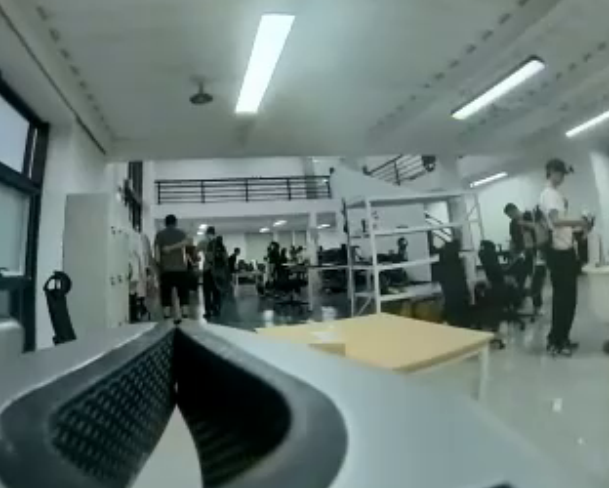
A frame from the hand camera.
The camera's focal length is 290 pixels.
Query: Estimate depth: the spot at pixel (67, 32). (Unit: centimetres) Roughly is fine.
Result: 120
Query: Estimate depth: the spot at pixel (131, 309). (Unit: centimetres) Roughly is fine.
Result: 339
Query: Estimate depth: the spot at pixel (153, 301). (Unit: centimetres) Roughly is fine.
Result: 420
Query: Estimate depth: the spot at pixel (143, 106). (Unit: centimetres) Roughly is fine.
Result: 245
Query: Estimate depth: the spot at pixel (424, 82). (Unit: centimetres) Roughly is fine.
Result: 300
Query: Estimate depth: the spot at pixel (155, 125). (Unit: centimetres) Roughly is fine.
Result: 292
